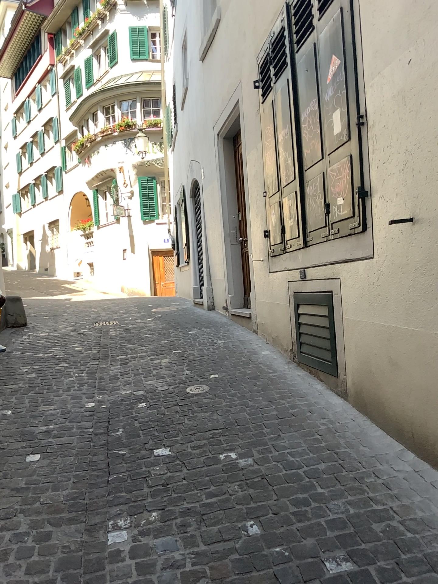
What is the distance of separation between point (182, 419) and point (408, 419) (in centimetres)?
147

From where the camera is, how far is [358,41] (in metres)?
2.86

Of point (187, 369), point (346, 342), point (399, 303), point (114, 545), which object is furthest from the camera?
point (187, 369)

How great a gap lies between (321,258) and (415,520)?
6.71ft

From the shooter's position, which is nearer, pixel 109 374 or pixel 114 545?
pixel 114 545

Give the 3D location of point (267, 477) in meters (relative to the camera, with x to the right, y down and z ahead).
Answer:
(0.24, 0.96, 2.52)

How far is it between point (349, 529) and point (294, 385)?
1837 millimetres

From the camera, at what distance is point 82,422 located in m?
3.40

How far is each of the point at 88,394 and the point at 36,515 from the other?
1.71m

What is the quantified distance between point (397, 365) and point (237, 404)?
4.18 feet

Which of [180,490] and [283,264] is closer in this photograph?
[180,490]

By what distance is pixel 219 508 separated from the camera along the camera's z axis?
7.44ft

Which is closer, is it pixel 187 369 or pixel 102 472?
pixel 102 472

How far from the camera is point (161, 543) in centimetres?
206

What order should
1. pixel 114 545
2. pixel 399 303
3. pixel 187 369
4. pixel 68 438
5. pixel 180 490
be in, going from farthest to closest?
pixel 187 369, pixel 68 438, pixel 399 303, pixel 180 490, pixel 114 545

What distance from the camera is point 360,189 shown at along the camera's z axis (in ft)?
9.75

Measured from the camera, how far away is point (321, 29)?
341 cm

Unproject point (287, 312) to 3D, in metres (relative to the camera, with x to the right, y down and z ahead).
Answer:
(0.65, 0.21, 4.65)

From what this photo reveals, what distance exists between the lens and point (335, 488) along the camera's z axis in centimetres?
236

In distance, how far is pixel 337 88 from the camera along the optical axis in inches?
125

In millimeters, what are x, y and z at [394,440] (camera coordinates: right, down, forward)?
(1010, 867, 2811)

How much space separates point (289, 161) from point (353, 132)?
121 cm

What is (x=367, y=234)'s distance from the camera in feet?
9.69
